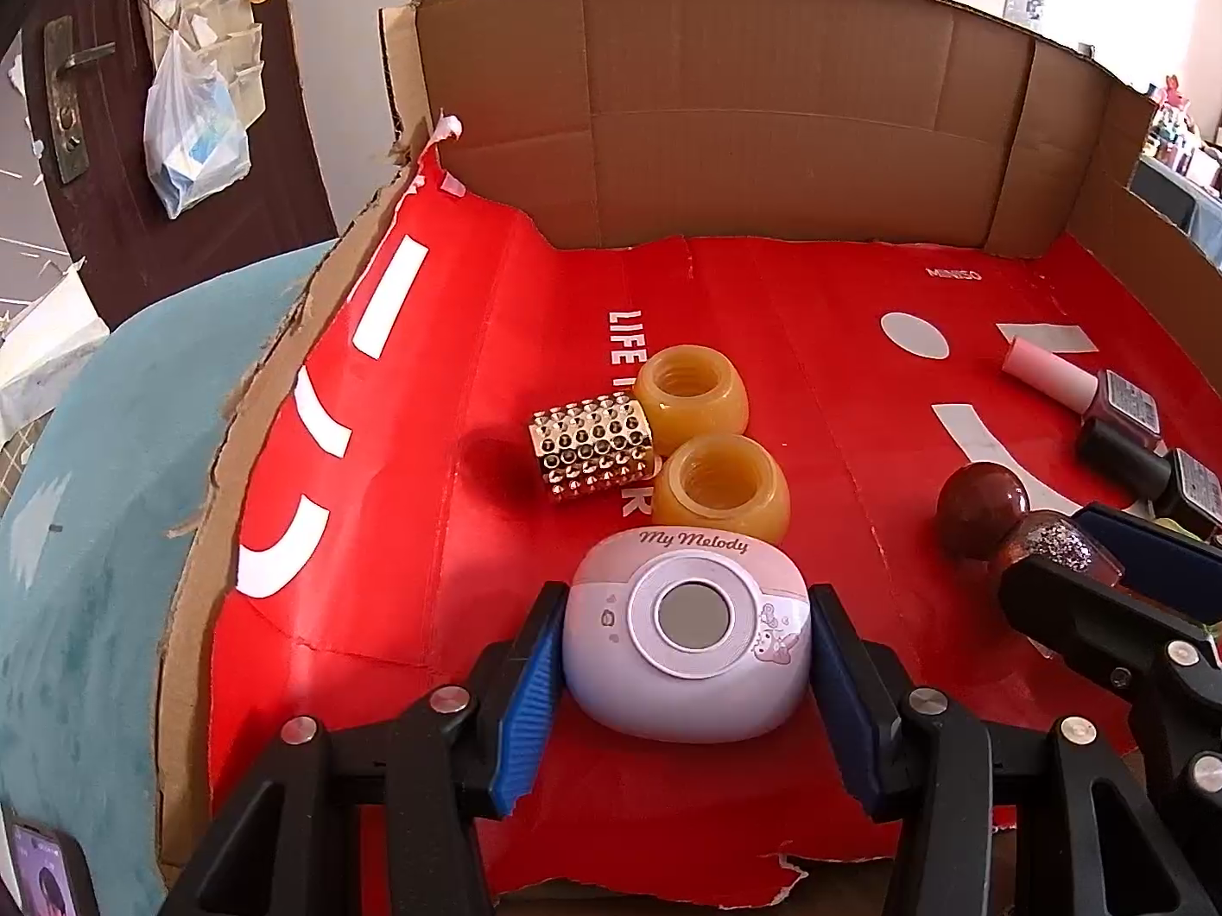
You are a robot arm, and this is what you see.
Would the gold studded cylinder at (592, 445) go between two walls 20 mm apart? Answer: no
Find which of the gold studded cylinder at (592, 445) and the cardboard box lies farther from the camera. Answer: the cardboard box
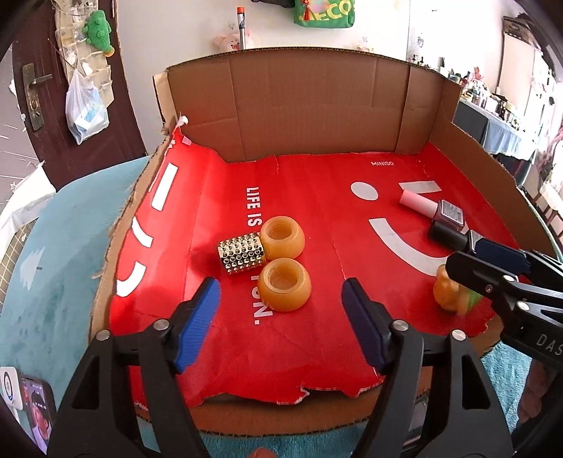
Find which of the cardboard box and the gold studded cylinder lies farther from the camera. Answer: the cardboard box
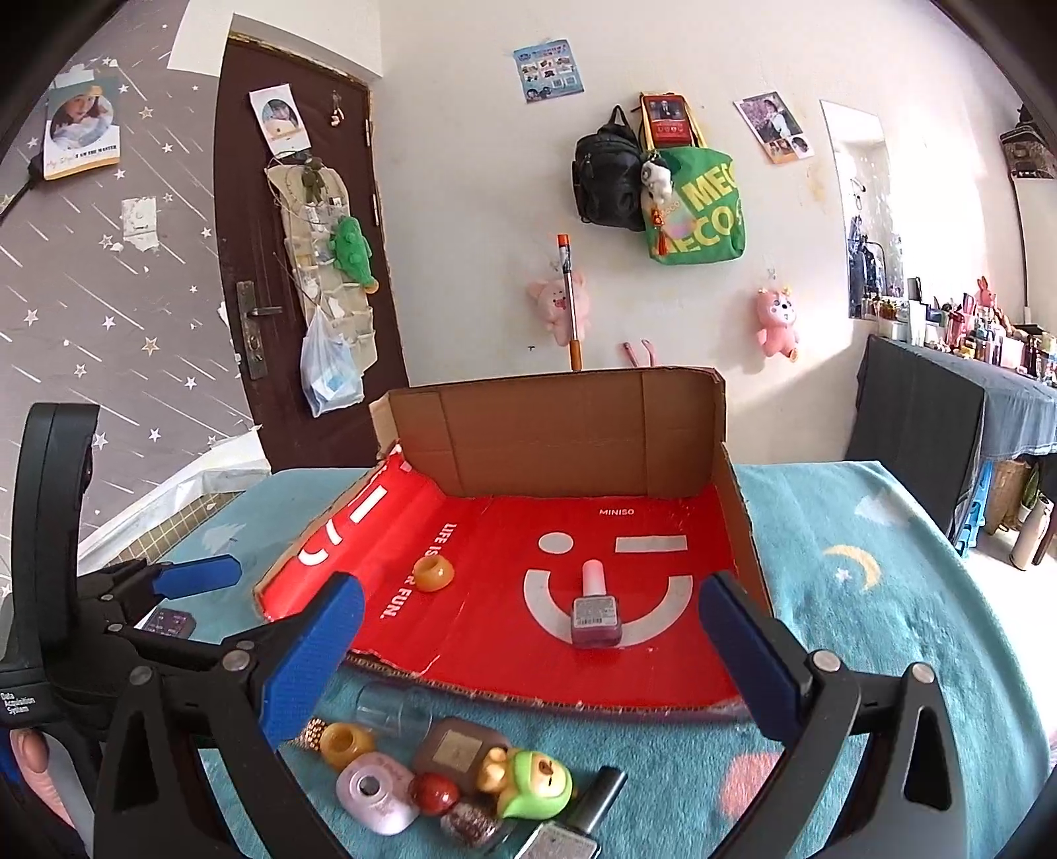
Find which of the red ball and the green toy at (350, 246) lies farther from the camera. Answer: the green toy
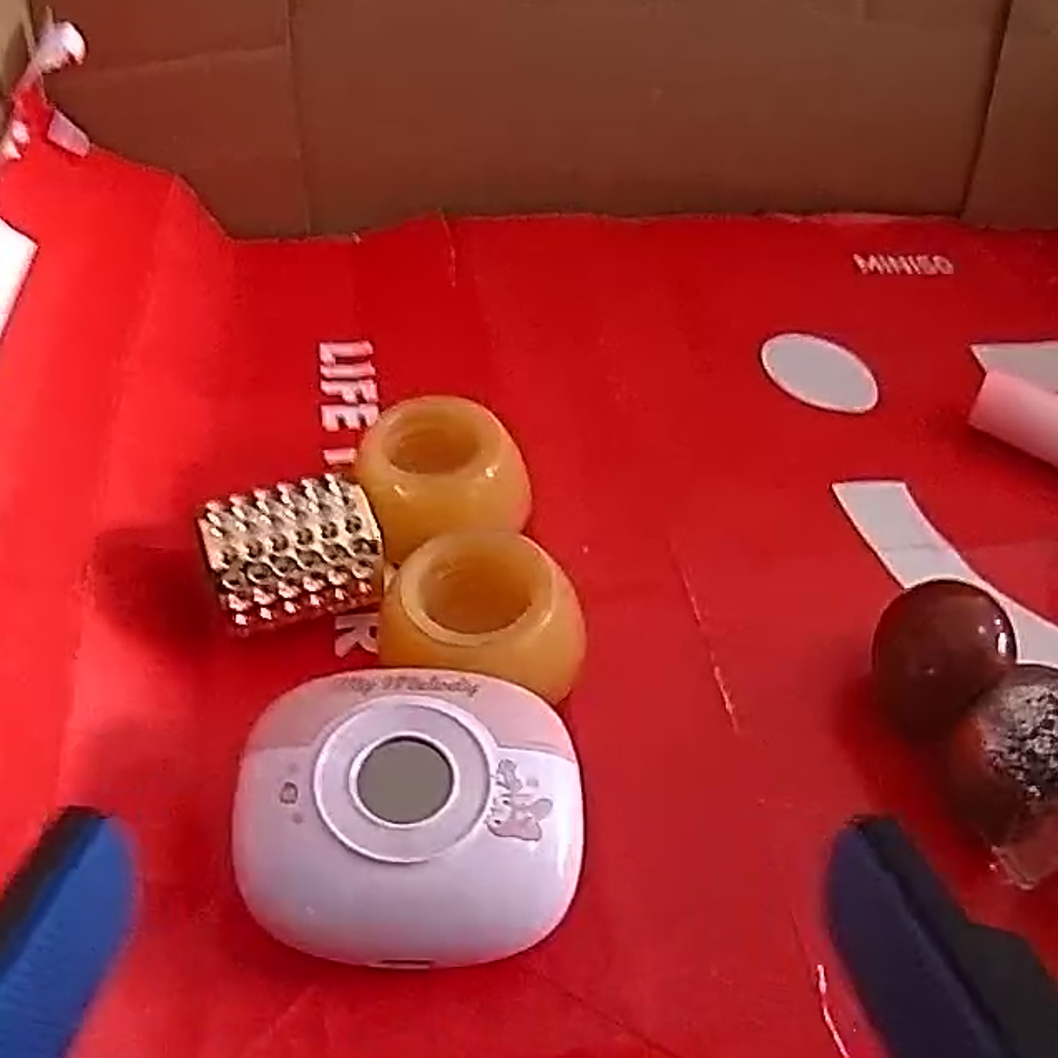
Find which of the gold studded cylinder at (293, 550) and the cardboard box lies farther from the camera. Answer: the cardboard box
